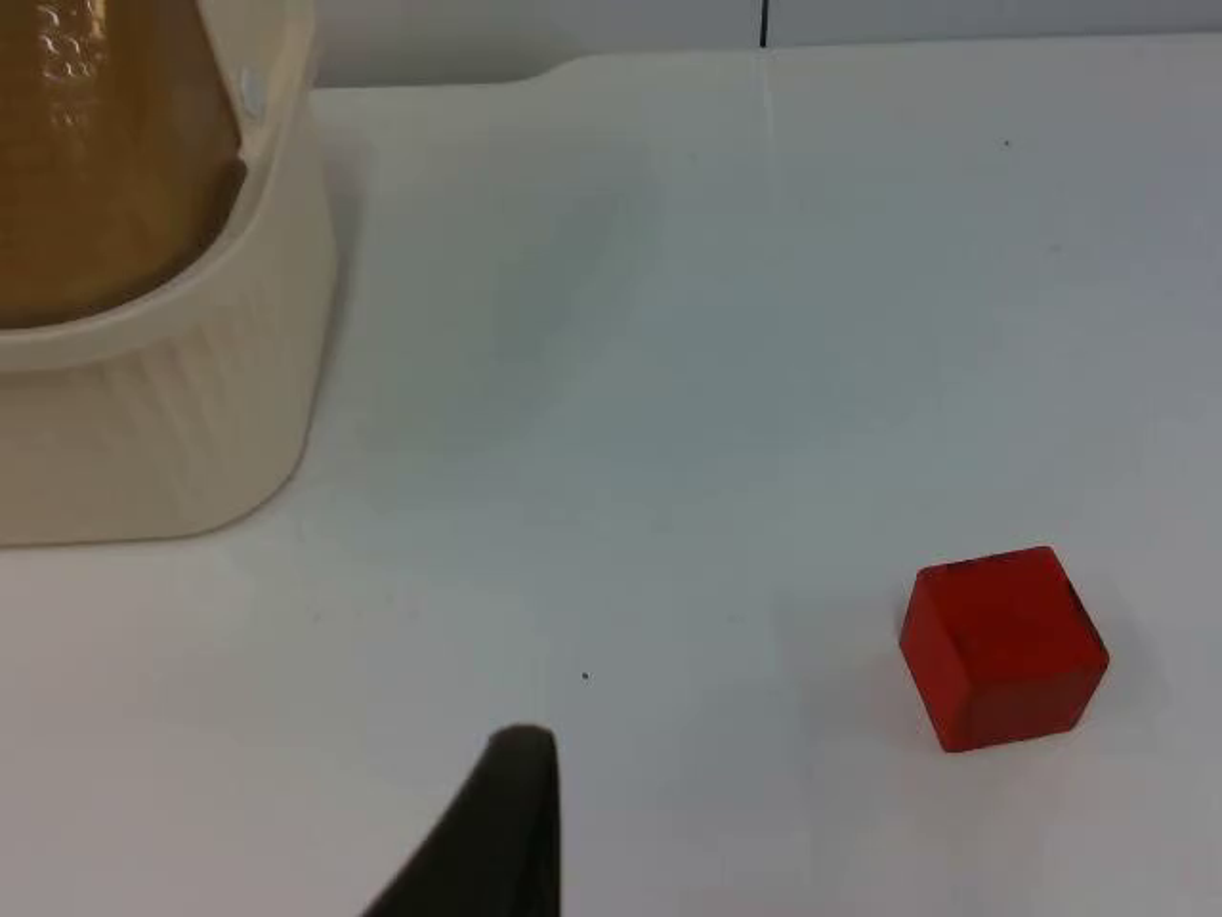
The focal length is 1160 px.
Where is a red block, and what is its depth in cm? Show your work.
Location: (1001, 648)
Edges: (907, 666), (1097, 631)
Apparent span = sqrt((1097 - 907)^2 + (666 - 631)^2) = 193 px
Actual span: about 6.7 cm
Distance = focal length * actual span / apparent span = 1160 * 6.7 / 193 = 40.3 cm
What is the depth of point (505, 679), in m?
0.43
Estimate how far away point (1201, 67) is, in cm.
69.5
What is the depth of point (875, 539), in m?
0.47
